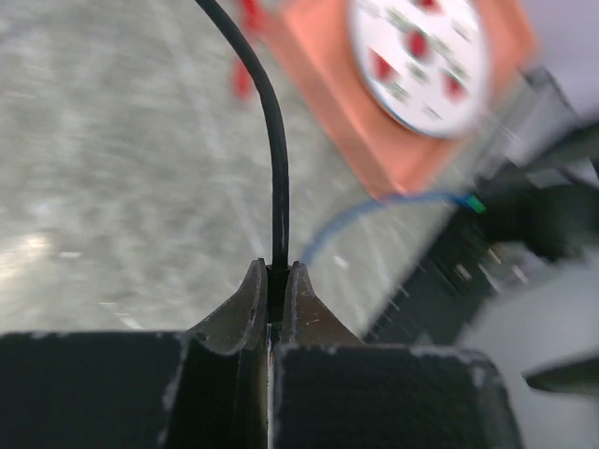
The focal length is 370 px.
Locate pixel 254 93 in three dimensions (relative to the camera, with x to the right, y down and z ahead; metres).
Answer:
(-0.042, -0.127, 0.348)

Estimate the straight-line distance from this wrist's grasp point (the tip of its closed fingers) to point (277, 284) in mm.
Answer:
30

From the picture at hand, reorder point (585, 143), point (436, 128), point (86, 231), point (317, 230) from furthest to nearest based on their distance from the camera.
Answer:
point (436, 128)
point (317, 230)
point (86, 231)
point (585, 143)

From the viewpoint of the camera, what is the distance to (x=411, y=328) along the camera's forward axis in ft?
1.39

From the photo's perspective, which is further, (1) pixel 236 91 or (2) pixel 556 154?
(1) pixel 236 91

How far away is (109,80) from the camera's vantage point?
292 millimetres

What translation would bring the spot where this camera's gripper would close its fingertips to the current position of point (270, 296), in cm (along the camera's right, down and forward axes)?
(-0.2, 0.2, -4.4)

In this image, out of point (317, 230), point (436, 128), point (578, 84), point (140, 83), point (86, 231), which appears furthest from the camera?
point (578, 84)

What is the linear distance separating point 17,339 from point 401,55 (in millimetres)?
440

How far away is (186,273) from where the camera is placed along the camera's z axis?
1.032ft

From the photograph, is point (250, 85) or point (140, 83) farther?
point (250, 85)

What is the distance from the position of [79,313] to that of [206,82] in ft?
0.72

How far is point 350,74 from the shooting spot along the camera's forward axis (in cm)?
38.3

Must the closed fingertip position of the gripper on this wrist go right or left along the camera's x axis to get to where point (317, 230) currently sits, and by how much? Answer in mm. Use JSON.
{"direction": "right", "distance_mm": 26}

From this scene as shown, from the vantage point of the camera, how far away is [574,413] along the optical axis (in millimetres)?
572

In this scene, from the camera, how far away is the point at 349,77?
383mm

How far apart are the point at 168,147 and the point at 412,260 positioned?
0.29m

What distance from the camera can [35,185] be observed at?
267mm

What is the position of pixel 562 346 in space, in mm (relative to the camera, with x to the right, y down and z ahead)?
(412, 187, 564)

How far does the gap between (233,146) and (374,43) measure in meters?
0.19

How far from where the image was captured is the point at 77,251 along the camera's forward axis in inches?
10.95

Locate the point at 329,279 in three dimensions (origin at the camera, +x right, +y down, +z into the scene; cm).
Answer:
(3.3, 5.4, 37.9)

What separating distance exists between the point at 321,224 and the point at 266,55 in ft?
0.57

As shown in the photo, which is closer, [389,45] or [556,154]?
[556,154]

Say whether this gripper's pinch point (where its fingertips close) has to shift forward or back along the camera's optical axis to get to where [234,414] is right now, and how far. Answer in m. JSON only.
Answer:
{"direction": "back", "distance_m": 0.090}

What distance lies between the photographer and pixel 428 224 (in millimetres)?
444

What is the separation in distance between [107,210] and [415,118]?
0.32 meters
